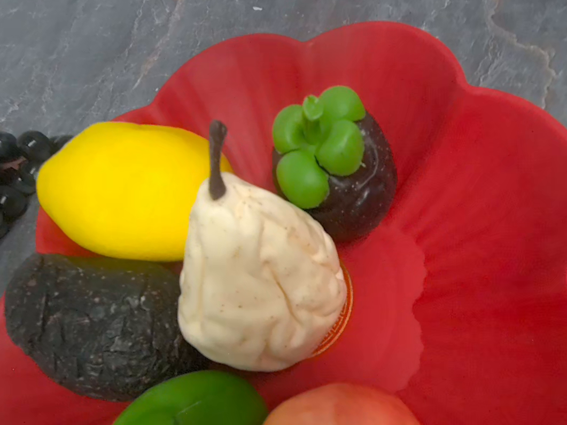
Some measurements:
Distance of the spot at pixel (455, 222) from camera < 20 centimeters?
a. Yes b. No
a. Yes
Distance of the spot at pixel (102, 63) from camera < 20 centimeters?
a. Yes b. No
b. No
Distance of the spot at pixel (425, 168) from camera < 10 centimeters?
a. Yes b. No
b. No
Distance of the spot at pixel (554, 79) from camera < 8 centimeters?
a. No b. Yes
a. No
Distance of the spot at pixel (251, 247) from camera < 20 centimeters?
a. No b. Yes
b. Yes
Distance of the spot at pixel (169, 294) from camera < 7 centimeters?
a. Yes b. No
b. No
